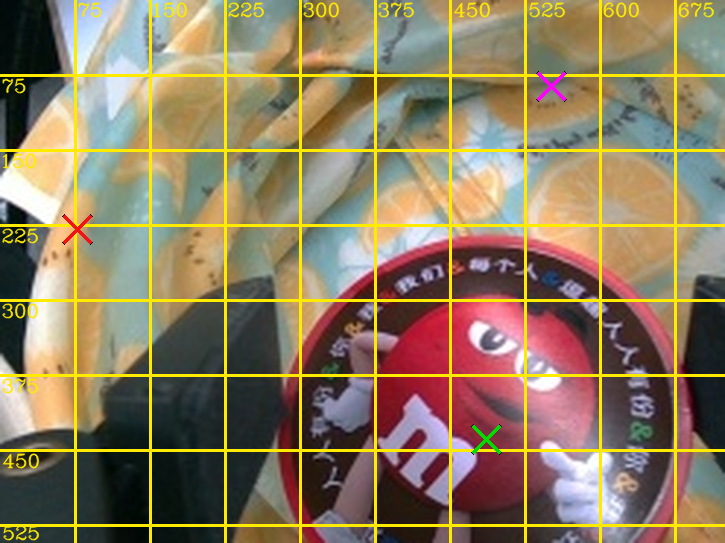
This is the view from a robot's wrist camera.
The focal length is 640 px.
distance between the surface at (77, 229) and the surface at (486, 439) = 0.08m
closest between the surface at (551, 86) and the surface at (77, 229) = the surface at (77, 229)
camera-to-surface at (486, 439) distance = 0.09m
